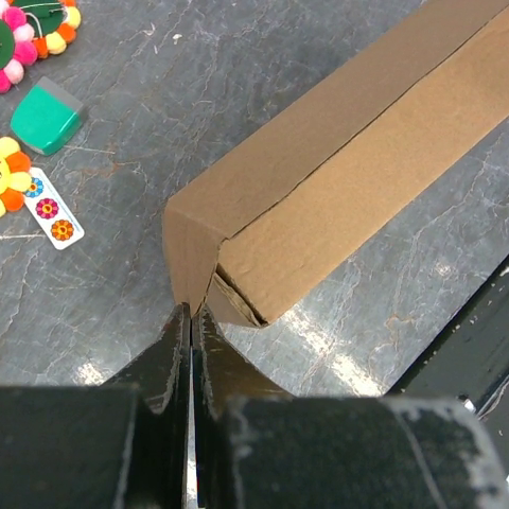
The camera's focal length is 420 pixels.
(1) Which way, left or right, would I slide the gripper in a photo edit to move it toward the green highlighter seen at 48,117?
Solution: left
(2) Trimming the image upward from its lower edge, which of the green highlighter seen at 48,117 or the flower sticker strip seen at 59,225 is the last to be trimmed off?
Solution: the green highlighter
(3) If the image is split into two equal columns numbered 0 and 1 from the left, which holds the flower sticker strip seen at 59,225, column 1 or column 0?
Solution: column 0
